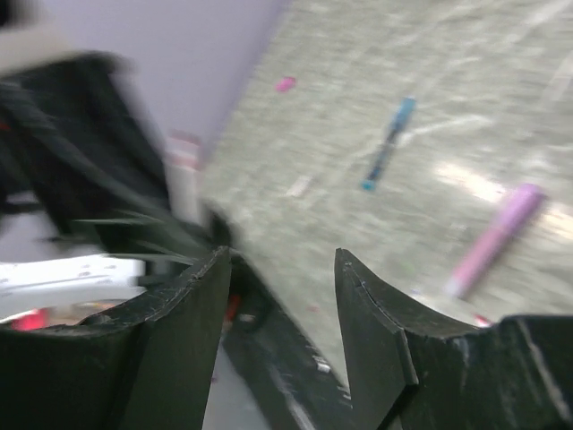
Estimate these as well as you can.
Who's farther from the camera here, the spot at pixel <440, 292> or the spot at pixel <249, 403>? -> The spot at pixel <249, 403>
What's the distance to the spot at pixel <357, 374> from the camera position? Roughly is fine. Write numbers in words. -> Nine centimetres
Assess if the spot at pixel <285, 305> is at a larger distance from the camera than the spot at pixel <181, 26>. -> No
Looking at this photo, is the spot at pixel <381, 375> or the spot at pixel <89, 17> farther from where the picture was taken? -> The spot at pixel <89, 17>
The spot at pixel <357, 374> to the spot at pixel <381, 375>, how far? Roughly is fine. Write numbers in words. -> Three centimetres
